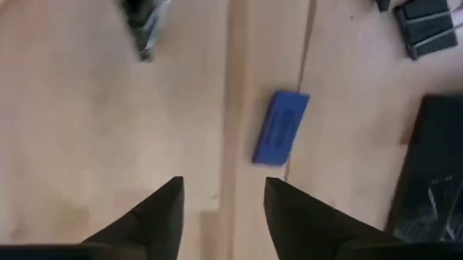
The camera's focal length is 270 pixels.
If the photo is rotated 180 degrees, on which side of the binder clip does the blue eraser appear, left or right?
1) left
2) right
1)
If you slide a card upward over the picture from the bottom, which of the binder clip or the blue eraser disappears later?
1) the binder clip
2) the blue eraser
1)
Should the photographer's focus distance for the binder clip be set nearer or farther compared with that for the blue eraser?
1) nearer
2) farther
1)
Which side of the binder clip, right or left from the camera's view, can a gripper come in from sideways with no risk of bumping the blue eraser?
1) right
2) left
2)
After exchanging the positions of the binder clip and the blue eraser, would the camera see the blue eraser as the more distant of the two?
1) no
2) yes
1)
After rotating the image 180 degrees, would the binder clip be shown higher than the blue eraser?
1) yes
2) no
2)
